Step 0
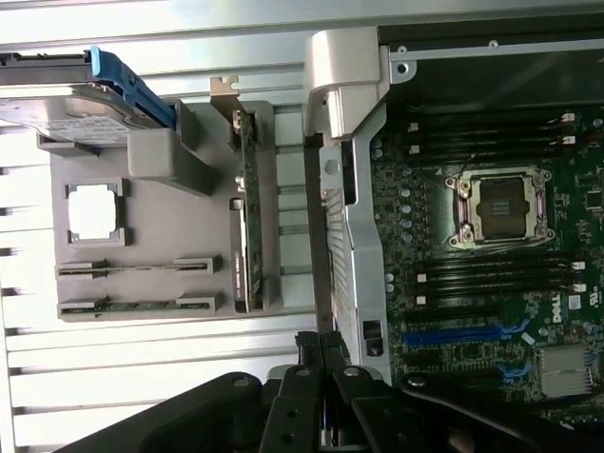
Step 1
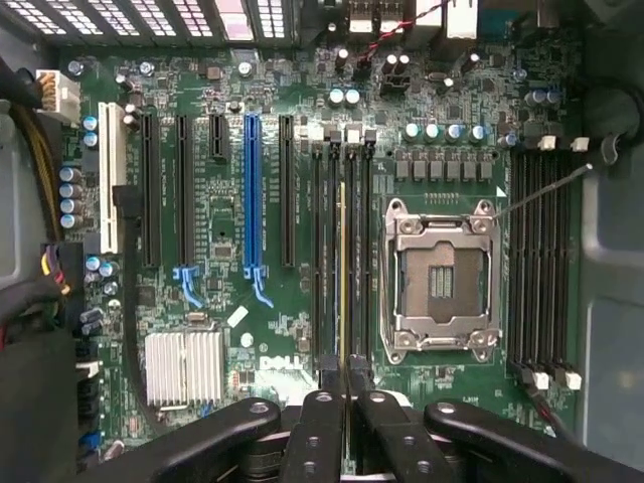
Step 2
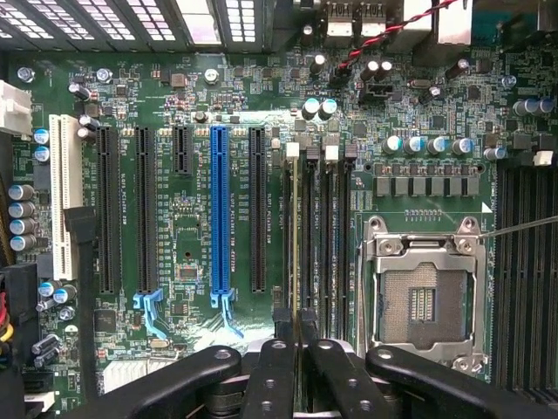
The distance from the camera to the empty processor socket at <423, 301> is 19.9 centimeters.
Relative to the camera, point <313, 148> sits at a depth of 17.6 centimeters.
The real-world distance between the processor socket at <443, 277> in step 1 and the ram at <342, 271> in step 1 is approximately 6.3 centimeters.
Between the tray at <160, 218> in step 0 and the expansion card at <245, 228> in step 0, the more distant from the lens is the tray.
